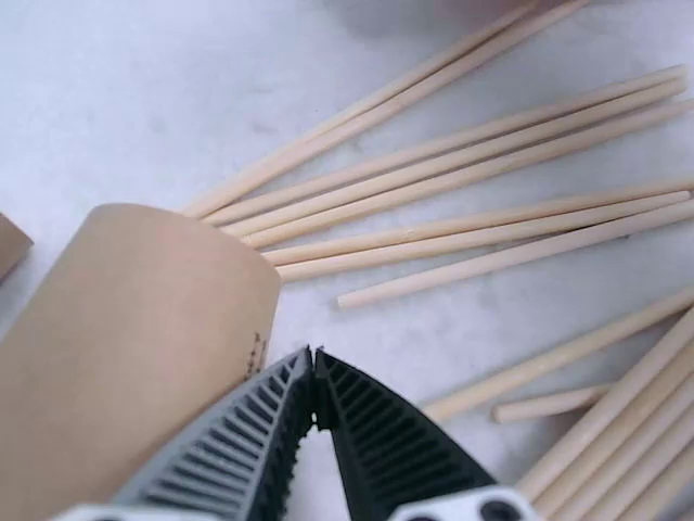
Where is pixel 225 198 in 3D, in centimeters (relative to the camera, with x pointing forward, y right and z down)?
(18.5, -4.6, -2.4)

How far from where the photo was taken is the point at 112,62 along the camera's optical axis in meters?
0.22

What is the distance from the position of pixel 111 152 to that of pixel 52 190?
0.03 metres

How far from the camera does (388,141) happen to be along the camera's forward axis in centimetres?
19.0

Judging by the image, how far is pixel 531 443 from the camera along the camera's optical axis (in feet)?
0.49

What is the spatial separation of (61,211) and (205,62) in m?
0.09

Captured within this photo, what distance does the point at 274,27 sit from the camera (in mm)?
215

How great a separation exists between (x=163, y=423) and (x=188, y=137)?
0.422ft

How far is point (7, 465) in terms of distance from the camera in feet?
0.32

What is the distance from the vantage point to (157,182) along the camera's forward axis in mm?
192

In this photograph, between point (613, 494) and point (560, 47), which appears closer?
point (613, 494)

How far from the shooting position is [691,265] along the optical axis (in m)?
0.16

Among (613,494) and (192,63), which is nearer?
(613,494)

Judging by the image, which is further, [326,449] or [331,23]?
[331,23]

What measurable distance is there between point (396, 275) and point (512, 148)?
0.06 m

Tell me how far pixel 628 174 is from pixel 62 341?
18.4cm

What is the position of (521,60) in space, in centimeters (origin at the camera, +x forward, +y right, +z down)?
(19.7, 7.0, -8.1)

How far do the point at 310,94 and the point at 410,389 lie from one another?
0.12 metres

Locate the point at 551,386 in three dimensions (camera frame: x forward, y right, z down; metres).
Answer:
(0.155, 0.064, 0.039)

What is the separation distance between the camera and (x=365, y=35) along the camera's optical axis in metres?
0.21

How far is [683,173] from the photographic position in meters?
0.18
